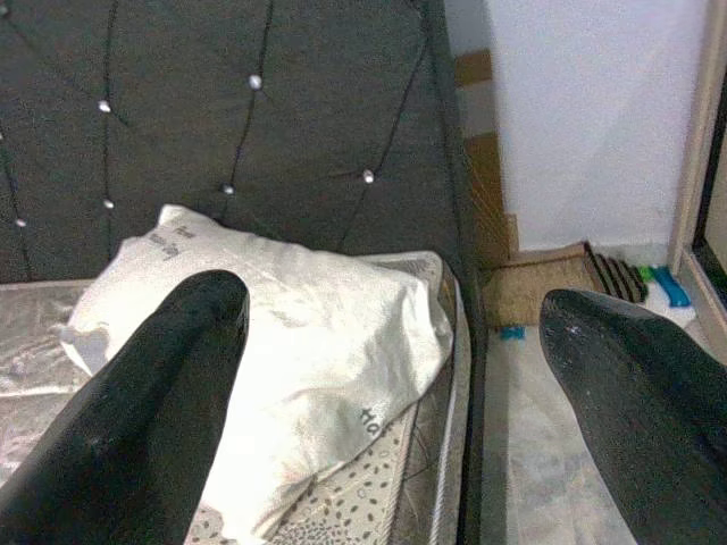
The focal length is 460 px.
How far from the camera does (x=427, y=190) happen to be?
2.500 ft

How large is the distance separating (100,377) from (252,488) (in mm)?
456

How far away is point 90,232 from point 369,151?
26.36 inches

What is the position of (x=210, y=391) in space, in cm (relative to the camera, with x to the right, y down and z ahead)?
(-2.7, 2.1, 8.1)

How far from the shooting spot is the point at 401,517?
486 mm

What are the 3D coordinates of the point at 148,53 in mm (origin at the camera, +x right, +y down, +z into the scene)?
(-346, -348, 729)

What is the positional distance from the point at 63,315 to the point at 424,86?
35.68 inches

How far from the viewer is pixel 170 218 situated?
2.807ft

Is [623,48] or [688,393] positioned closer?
[688,393]

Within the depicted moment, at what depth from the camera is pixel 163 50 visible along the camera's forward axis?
2.363 ft

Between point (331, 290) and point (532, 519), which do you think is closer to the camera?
point (331, 290)

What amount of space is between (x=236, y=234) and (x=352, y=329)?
0.31 m

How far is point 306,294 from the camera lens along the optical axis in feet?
1.85

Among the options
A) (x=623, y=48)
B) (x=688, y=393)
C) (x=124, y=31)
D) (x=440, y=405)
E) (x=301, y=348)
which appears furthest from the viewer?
(x=623, y=48)

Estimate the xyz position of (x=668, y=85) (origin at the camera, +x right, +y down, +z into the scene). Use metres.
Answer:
(0.645, -0.398, 0.973)

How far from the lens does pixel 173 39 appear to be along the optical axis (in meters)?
0.70

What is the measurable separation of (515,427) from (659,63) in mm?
814

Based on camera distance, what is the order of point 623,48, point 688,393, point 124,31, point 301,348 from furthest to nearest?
point 623,48 → point 124,31 → point 301,348 → point 688,393

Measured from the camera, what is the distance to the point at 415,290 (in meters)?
0.56

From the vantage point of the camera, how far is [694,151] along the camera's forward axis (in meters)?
1.00

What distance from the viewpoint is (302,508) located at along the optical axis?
1.676ft

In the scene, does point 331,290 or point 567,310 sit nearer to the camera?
point 567,310

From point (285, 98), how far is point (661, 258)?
104.3 centimetres
